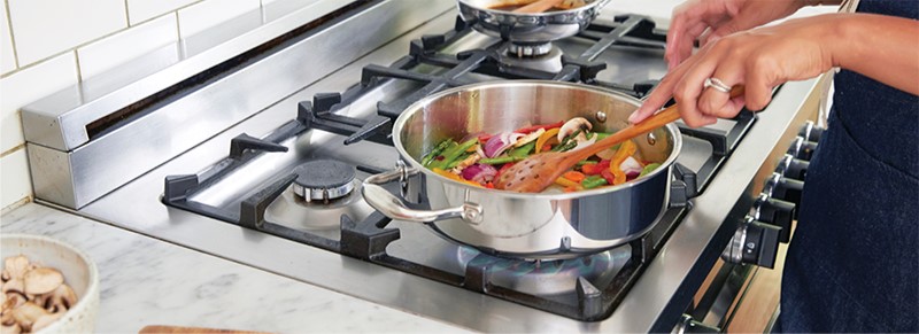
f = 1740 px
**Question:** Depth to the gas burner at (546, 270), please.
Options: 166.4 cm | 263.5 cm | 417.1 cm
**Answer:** 166.4 cm

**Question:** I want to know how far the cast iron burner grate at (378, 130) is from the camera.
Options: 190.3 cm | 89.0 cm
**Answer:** 190.3 cm

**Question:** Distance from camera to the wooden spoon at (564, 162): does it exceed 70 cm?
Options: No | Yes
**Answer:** Yes

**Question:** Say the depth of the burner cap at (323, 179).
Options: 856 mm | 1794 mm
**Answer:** 1794 mm

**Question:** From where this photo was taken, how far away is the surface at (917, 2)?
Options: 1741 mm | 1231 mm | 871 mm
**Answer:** 1741 mm

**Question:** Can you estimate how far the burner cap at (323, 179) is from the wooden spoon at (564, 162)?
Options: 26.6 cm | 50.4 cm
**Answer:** 26.6 cm

